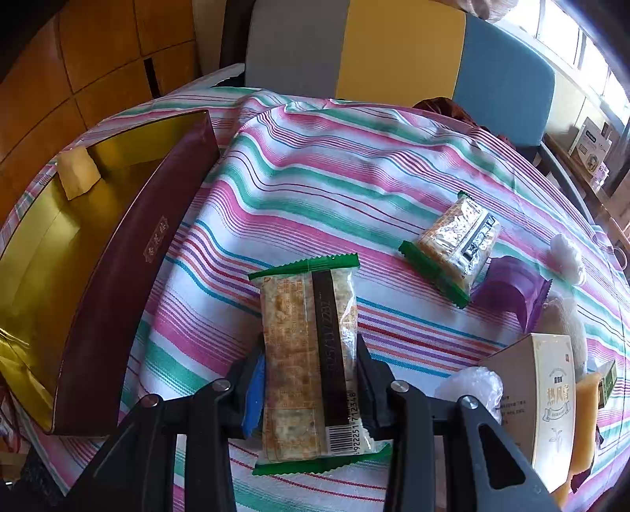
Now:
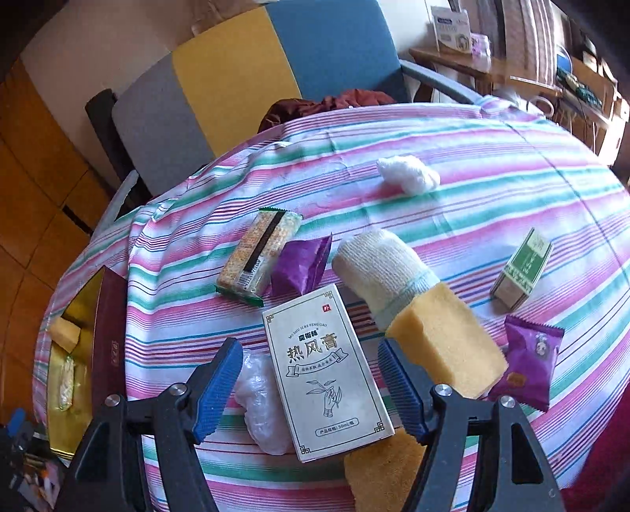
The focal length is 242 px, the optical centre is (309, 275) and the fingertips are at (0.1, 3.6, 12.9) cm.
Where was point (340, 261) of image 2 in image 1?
[554, 313]
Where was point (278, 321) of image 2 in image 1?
[542, 352]
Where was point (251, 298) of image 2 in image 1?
[459, 292]
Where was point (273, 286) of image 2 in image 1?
[477, 292]
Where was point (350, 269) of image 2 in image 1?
[561, 325]
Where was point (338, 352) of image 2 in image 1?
[567, 405]
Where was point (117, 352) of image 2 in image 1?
[160, 239]
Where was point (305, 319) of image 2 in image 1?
[558, 361]
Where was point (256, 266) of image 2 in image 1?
[473, 257]
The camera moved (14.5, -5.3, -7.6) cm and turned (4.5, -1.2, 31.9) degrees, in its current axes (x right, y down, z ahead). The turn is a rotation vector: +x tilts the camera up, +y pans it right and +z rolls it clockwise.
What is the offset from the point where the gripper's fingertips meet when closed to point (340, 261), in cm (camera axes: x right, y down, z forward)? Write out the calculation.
Match in image 1: (554, 313)
Lens distortion: too large to triangulate
Estimated depth ≈ 17.6 cm
Right of the camera = (x − centre x) × depth / focal length = (340 − 309) × 17.6 / 242 = 2.3 cm
Down from the camera = (y − centre y) × depth / focal length = (261 − 275) × 17.6 / 242 = -1.0 cm
From the fingertips = (right, down, depth) − fingertips = (2.3, -1.0, 17.6) − (0.1, 3.6, 12.9) = (2.2, -4.6, 4.7) cm
Would the fingertips close on that exact spot? no
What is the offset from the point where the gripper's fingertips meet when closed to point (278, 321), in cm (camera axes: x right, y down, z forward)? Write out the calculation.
Match in image 1: (542, 352)
Lens distortion: too large to triangulate
Estimated depth ≈ 14.7 cm
Right of the camera = (x − centre x) × depth / focal length = (278 − 309) × 14.7 / 242 = -1.9 cm
Down from the camera = (y − centre y) × depth / focal length = (321 − 275) × 14.7 / 242 = 2.8 cm
From the fingertips = (right, down, depth) − fingertips = (-1.9, 2.8, 14.7) − (0.1, 3.6, 12.9) = (-2.0, -0.8, 1.8) cm
Would the fingertips close on that exact spot? no
